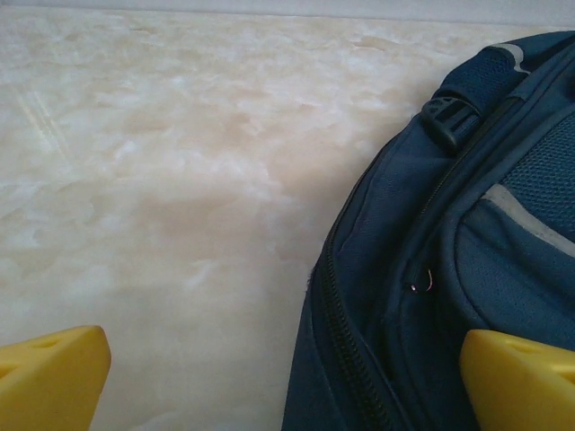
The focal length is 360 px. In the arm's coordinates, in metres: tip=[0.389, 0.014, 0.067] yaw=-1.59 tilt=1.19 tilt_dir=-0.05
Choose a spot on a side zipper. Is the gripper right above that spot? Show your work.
Side zipper: pixel (337, 331)
Spot straight below the gripper: (273, 403)
Offset right in the image ~ 0.016 m
Offset up in the image ~ 0.008 m
Image right, in the arm's axes = (cos(yaw), sin(yaw)) = (cos(-1.59), sin(-1.59)) = (-0.019, -1.000)
Image up, in the arm's axes = (-sin(yaw), cos(yaw)) = (1.000, -0.019)
Move = offset right * image right + offset up * image up = 0.016 * (-0.019, -1.000) + 0.008 * (1.000, -0.019) = (0.008, -0.016) m
Target = tip + move = (0.389, 0.014) + (0.008, -0.016) = (0.397, -0.002) m
Distance to move = sqrt(0.008**2 + (-0.016)**2) = 0.018 m
Lined up (within 0.02 m)? 0.018 < 0.02, so yes
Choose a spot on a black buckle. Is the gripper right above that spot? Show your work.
Black buckle: pixel (446, 122)
Spot straight below the gripper: (273, 403)
Offset right in the image ~ 0.088 m
Offset up in the image ~ 0.132 m
Image right, in the arm's axes = (cos(yaw), sin(yaw)) = (cos(-1.59), sin(-1.59)) = (-0.019, -1.000)
Image up, in the arm's axes = (-sin(yaw), cos(yaw)) = (1.000, -0.019)
Move = offset right * image right + offset up * image up = 0.088 * (-0.019, -1.000) + 0.132 * (1.000, -0.019) = (0.130, -0.091) m
Target = tip + move = (0.389, 0.014) + (0.130, -0.091) = (0.519, -0.077) m
Distance to move = sqrt(0.130**2 + (-0.091)**2) = 0.159 m
Lined up (within 0.02 m)? 0.159 >= 0.02, so no
